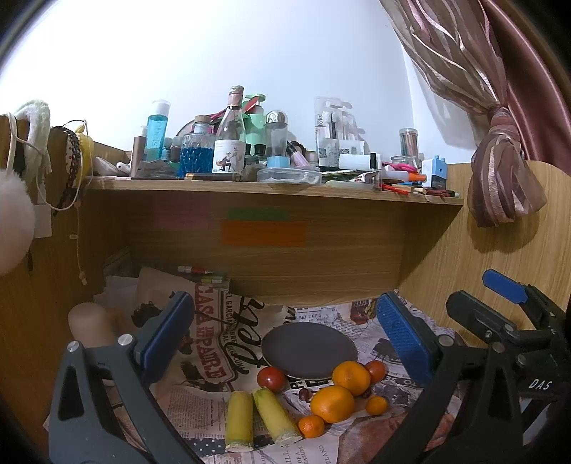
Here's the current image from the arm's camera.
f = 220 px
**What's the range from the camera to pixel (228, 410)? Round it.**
roughly 22 centimeters

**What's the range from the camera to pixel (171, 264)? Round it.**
roughly 49 centimeters

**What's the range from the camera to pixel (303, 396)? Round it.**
roughly 29 centimeters

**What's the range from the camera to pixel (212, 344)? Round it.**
roughly 41 centimeters

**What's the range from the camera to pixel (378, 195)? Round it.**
roughly 33 centimeters

